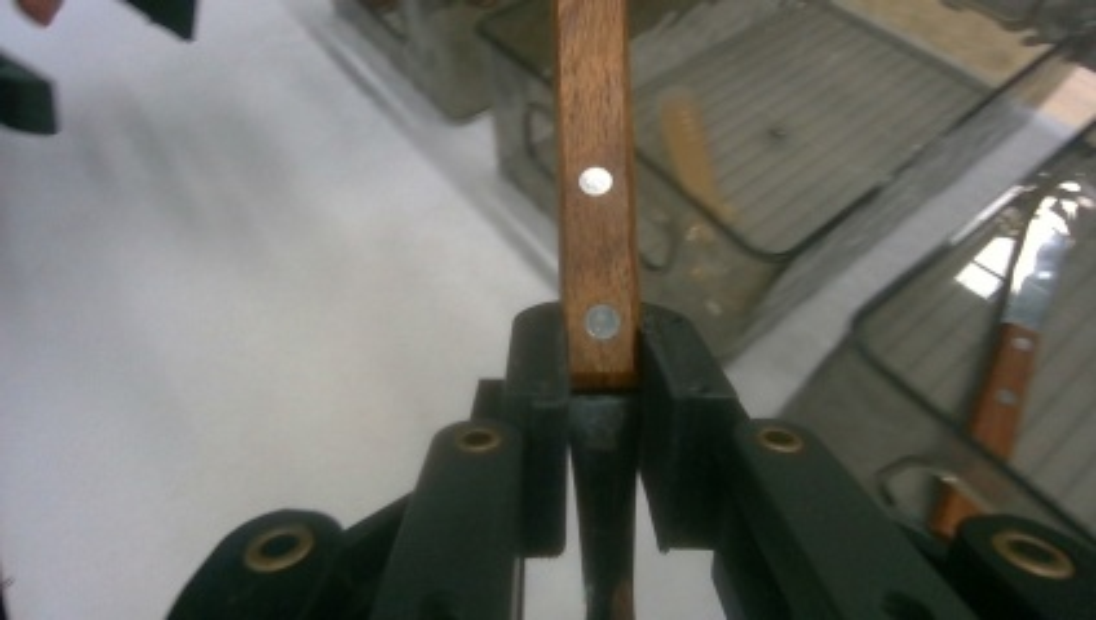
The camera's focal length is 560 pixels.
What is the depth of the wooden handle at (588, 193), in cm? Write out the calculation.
True span ≈ 1.2 cm
Edge pixels: (560, 195), (632, 192)
Span in the image = √((632 − 560)² + (195 − 192)²) = 72 px
Distance = focal length × true span ÷ span in the image = 560 × 1.2 ÷ 72 = 9.3 cm
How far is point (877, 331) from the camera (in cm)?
23.1
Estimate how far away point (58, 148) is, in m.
0.296
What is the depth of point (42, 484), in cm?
20.4
